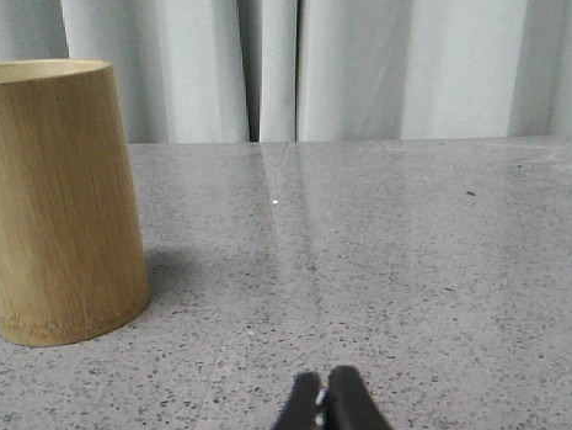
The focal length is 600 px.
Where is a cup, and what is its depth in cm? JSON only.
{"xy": [30, 133], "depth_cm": 26.2}
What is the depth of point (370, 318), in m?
0.32
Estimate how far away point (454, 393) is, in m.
0.26
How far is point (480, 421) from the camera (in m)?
0.24
